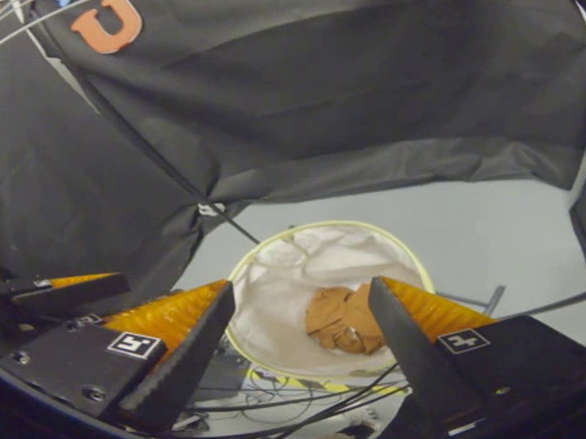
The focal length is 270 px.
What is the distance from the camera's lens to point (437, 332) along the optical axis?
0.086 meters

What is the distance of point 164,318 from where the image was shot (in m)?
0.100

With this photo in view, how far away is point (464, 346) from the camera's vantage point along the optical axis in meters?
0.066

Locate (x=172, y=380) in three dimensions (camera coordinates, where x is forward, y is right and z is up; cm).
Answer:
(6.5, -4.0, -6.2)

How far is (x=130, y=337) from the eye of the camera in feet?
0.238

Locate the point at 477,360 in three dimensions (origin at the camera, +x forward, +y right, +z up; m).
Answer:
(0.056, 0.061, -0.054)

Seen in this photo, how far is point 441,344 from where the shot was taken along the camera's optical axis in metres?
0.072

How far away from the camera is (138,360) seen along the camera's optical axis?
6.1cm

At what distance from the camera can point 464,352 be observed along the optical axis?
63 mm

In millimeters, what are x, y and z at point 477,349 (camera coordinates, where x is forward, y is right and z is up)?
(62, 64, -53)

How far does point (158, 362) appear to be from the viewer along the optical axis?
0.221 feet

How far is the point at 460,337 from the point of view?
73 millimetres
